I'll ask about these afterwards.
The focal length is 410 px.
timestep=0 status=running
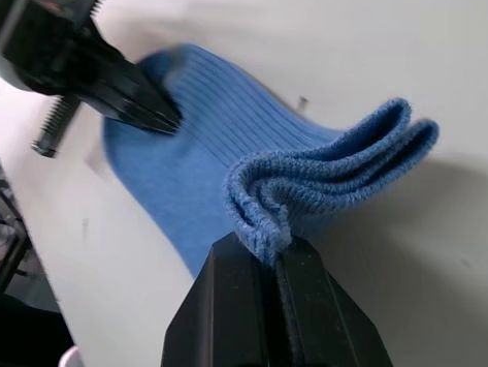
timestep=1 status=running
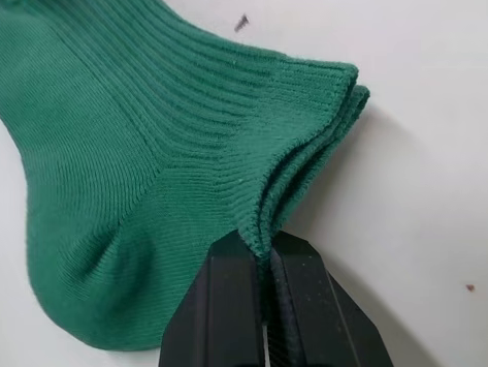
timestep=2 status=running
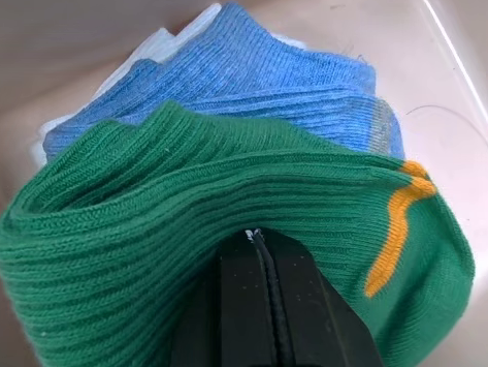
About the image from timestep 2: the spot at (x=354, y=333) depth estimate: 0.064 metres
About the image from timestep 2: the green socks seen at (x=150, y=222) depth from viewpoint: 0.071 metres
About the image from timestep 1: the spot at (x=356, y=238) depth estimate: 0.099 metres
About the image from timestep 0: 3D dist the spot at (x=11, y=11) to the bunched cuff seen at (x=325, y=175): 0.181 metres
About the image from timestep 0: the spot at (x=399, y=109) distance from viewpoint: 0.100 metres
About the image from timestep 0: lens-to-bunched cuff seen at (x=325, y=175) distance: 0.095 metres
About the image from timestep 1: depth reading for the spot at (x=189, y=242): 0.106 metres
